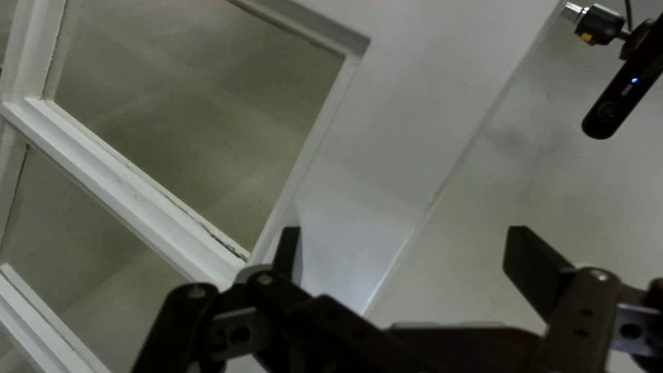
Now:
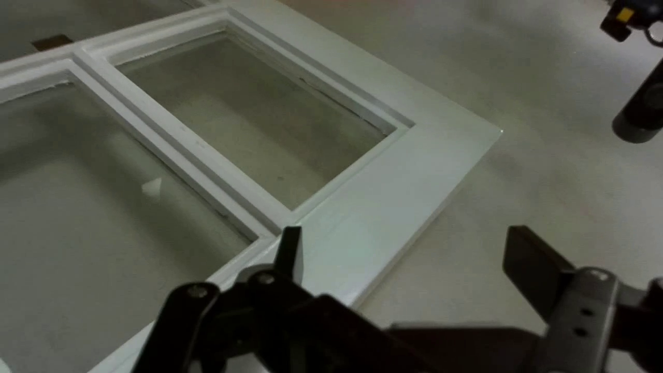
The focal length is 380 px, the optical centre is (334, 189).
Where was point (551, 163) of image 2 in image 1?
[553, 126]
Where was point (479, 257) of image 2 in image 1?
[483, 229]
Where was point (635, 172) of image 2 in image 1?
[636, 117]
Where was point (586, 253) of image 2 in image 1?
[572, 209]
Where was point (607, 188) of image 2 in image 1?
[604, 141]
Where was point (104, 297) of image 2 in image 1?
hidden
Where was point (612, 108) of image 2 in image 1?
hidden
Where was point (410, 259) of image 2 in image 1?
[431, 240]
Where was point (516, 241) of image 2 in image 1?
on the gripper
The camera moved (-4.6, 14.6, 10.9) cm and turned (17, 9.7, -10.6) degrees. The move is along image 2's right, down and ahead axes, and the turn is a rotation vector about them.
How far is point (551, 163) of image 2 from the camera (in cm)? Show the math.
Match in image 1: (553, 126)
Lens distortion: small
Without the rotation = (553, 126) rotated by (-17, -9.7, 10.6) degrees = (473, 273)
Shift in y = 273 - 163 = 110 px
Pixels from centre = 273 - 189 = 84 px
Depth = (focal length · move down - pixels from centre · move ahead) / shift = (380 · 14.6 - 84 · 10.9) / 110 = (5548 - 915.6) / 110 = 4632.4 / 110 = 42.1 cm
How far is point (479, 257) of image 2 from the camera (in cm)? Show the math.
Match in image 1: (483, 229)
Lens distortion: small
Without the rotation = (483, 229) rotated by (-17, -9.7, 10.6) degrees = (402, 368)
Shift in y = 368 - 257 = 111 px
Pixels from centre = 368 - 189 = 179 px
Depth = (focal length · move down - pixels from centre · move ahead) / shift = (380 · 14.6 - 179 · 10.9) / 111 = (5548 - 1951.1) / 111 = 3596.9 / 111 = 32.4 cm
